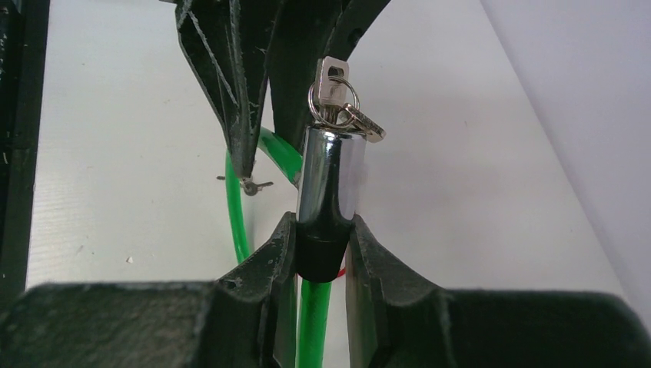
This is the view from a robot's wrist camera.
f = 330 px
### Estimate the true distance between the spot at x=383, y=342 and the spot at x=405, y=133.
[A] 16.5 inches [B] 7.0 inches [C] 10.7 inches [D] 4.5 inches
[A] 16.5 inches

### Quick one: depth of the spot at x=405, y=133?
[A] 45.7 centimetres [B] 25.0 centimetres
[A] 45.7 centimetres

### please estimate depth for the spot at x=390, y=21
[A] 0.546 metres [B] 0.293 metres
[A] 0.546 metres

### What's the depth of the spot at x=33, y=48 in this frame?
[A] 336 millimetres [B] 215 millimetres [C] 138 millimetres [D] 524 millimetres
[A] 336 millimetres

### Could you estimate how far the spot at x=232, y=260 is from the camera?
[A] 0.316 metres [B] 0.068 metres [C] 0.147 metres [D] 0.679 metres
[A] 0.316 metres

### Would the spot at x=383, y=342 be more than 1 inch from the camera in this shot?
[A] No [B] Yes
[B] Yes

